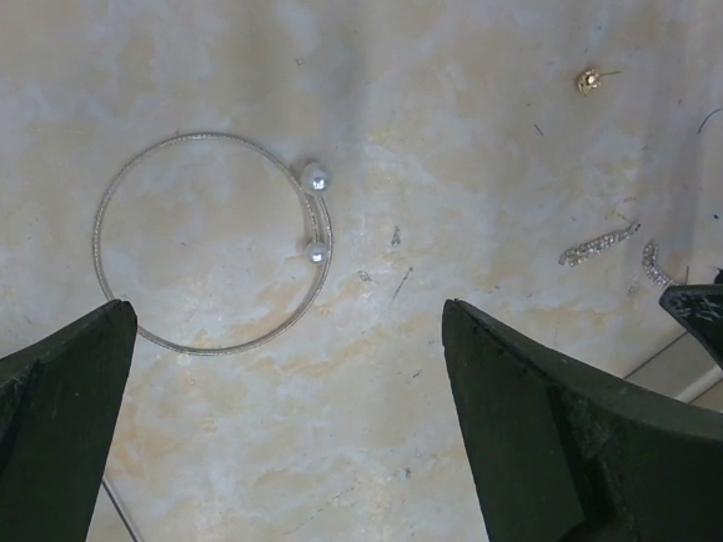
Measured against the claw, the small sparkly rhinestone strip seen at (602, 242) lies right.
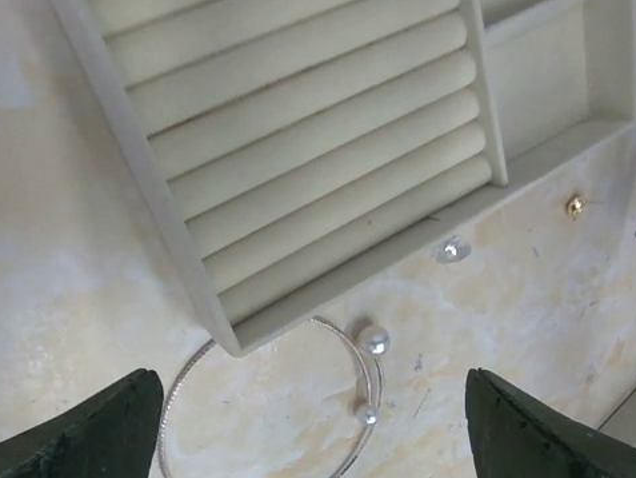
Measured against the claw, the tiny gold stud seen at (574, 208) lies right.
